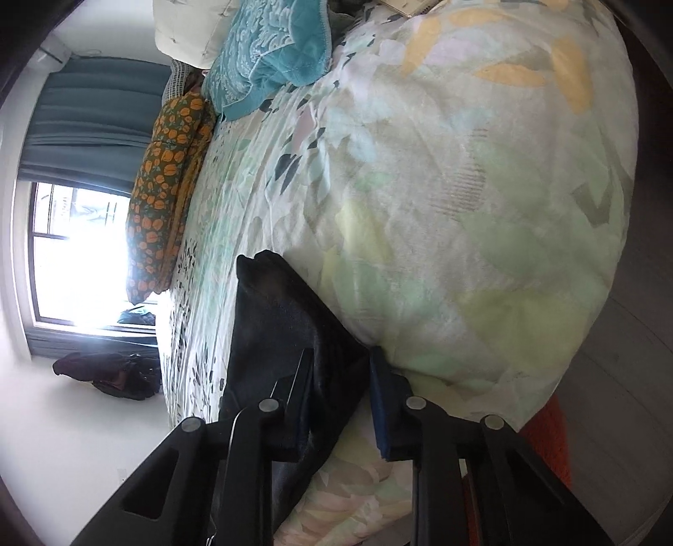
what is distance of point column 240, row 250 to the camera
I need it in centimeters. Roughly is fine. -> 29 cm
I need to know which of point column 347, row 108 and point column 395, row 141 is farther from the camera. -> Point column 347, row 108
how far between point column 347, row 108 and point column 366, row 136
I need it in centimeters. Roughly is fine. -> 4 cm
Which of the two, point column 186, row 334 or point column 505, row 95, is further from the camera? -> Point column 186, row 334
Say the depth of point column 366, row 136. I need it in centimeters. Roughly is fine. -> 13 cm
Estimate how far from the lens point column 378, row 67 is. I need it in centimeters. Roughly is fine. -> 13 cm
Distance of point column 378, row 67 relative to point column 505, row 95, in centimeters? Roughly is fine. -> 10 cm
